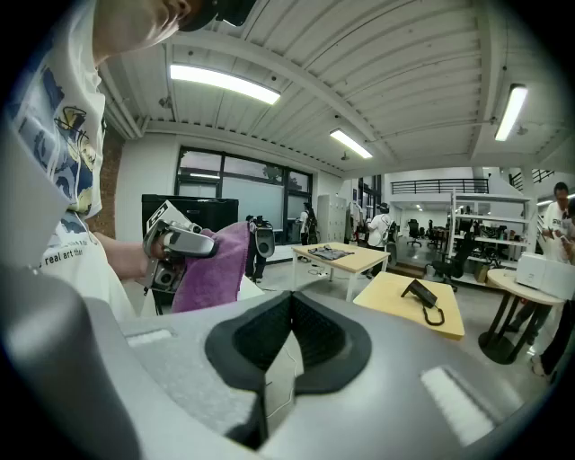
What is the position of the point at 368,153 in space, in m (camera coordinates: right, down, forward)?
(1.396, -1.304, 2.059)

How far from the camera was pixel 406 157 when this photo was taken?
2.343 metres

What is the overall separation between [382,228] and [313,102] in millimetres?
2188

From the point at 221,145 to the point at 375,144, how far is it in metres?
2.773

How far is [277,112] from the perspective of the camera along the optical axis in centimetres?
165.2

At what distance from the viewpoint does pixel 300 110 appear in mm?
1576

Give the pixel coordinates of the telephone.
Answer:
(420, 295)

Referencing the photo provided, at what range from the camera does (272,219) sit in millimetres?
3191

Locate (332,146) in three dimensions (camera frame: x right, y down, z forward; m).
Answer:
(0.890, -1.668, 2.553)

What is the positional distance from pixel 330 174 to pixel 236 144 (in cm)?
263.8

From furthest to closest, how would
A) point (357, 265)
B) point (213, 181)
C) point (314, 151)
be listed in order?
point (314, 151)
point (213, 181)
point (357, 265)

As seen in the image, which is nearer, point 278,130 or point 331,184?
point 278,130

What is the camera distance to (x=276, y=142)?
8.316 ft

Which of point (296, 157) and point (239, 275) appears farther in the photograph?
point (296, 157)

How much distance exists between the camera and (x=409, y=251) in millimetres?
3277

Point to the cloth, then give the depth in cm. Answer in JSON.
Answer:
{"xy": [213, 268], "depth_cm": 14.3}

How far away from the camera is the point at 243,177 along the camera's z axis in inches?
106.47

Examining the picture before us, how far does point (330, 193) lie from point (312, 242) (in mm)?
1593

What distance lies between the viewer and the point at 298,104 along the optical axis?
4.824 ft
